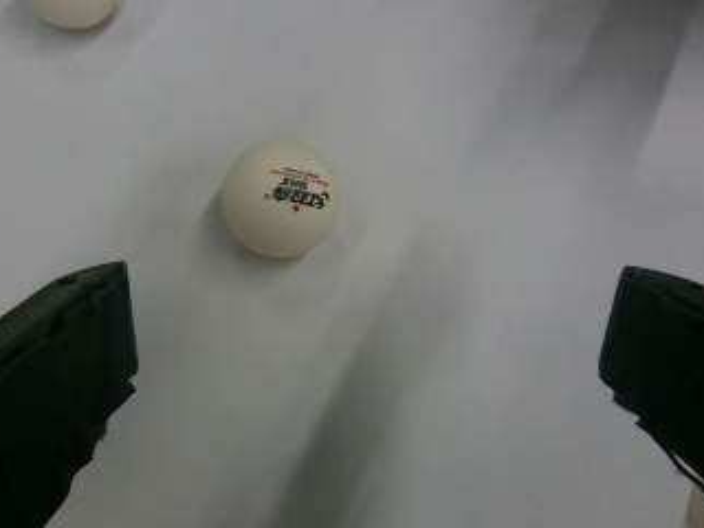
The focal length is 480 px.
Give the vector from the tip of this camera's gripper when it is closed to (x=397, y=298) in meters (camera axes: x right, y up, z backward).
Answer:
(0.014, -0.005, -0.067)

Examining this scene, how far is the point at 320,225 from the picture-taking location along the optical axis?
0.503ft

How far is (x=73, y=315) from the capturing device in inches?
2.72

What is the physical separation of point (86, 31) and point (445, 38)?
0.516 ft

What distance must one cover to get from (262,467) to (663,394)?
12.2 centimetres

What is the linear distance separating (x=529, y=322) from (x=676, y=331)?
11.2 centimetres

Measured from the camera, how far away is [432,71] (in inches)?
8.38

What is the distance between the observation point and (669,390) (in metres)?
0.076

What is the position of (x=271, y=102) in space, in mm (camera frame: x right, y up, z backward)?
(-34, 68, -198)

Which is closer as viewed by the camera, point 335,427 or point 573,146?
point 335,427

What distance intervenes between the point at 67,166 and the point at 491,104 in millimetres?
177

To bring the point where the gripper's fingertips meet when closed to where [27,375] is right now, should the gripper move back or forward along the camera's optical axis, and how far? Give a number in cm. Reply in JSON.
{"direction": "back", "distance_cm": 5.4}

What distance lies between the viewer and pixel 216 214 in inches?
7.12

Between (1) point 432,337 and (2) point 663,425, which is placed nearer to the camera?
(2) point 663,425

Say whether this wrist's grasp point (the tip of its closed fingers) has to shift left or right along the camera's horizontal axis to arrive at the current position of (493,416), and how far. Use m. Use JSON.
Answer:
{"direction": "right", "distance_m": 0.048}

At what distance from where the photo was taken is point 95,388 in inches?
2.90

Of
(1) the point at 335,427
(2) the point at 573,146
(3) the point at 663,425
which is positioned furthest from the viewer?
(2) the point at 573,146

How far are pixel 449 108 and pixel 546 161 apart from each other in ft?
0.153

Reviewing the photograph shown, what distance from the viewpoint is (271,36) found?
0.208m

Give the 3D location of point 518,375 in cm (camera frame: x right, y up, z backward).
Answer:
(6.1, -4.1, -17.9)

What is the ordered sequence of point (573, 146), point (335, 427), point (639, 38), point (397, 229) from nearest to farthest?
point (335, 427), point (397, 229), point (573, 146), point (639, 38)

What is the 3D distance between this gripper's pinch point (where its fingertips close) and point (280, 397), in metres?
0.070

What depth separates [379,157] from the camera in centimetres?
19.7

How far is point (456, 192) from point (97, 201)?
0.141 m

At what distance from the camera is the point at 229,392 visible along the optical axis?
16.3 cm

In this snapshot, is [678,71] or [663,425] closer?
[663,425]

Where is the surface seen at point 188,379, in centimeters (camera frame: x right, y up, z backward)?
(-5.7, -4.0, -16.2)
